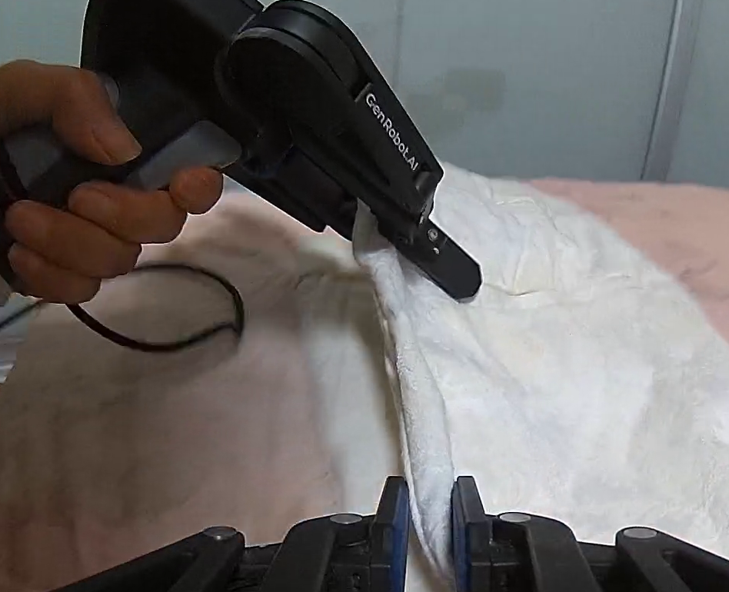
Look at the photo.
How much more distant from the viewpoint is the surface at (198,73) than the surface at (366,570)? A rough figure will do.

10 centimeters

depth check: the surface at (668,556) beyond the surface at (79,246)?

No

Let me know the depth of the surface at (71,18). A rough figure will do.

73 centimeters

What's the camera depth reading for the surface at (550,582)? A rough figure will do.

7 centimeters

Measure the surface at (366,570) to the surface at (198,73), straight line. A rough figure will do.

17 centimeters

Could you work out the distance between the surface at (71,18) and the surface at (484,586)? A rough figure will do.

95 centimeters

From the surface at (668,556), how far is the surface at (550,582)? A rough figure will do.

2 centimeters

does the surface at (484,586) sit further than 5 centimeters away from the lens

Yes

